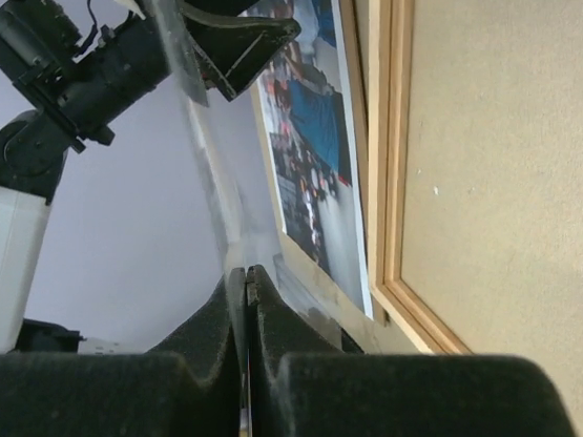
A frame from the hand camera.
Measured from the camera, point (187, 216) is 79.4 cm away.
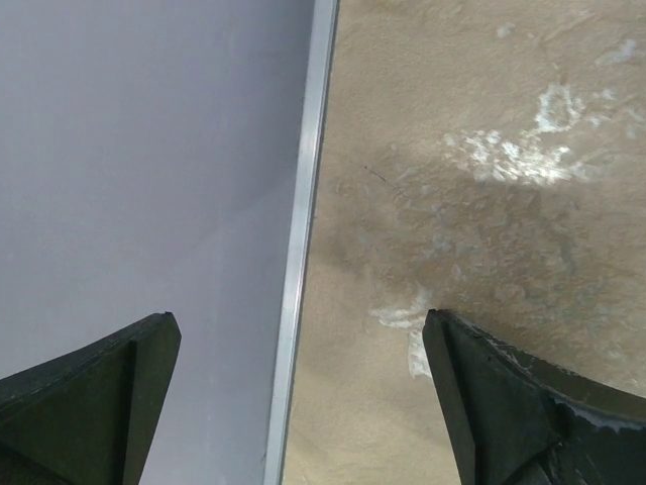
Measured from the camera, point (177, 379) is 19.9 cm away.
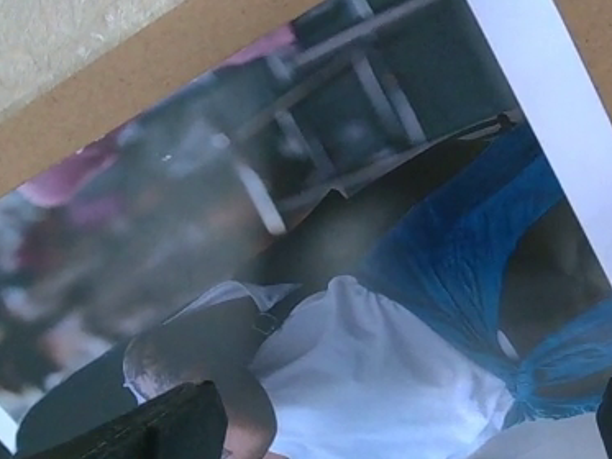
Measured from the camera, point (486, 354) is 17.2 cm away.
